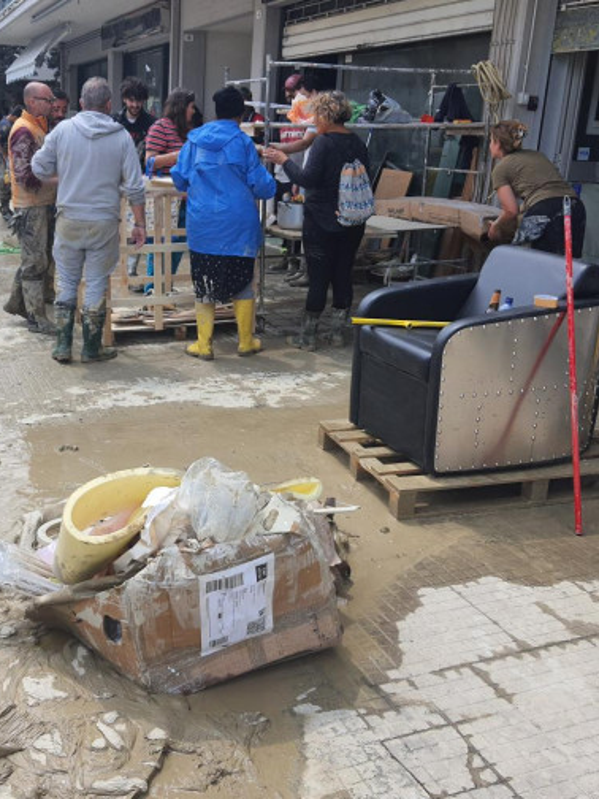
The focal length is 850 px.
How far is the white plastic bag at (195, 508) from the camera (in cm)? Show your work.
Edge pixels: (153, 507), (262, 507)
Real size: about 31.7 cm
Size in the image = 262 - 153 = 109 px
Distance = focal length * real size / size in the image = 850 * 31.7 / 109 = 247.2 cm
